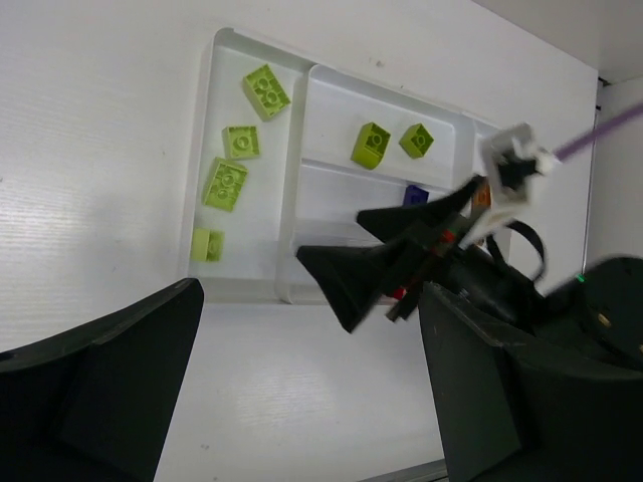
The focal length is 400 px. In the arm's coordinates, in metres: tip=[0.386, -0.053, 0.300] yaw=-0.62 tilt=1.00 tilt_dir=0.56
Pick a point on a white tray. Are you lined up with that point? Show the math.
White tray: at (206, 132)
Spot straight below the gripper: (175, 262)
Gap right in the picture ≈ 0.029 m
Gap up in the picture ≈ 0.134 m
Picture right, in the arm's axes = (cos(yaw), sin(yaw)) = (cos(-0.62), sin(-0.62)) = (0.814, -0.581)
Picture up, in the arm's axes = (-sin(yaw), cos(yaw)) = (0.581, 0.814)
Move = gap right × picture right + gap up × picture up = 0.029 × (0.814, -0.581) + 0.134 × (0.581, 0.814) = (0.101, 0.092) m
New position = tip + move = (0.386, -0.053) + (0.101, 0.092) = (0.487, 0.039) m
Distance to move = √(0.101² + 0.092²) = 0.137 m
Lined up (within 0.02 m)? 0.137 ≥ 0.02, so no
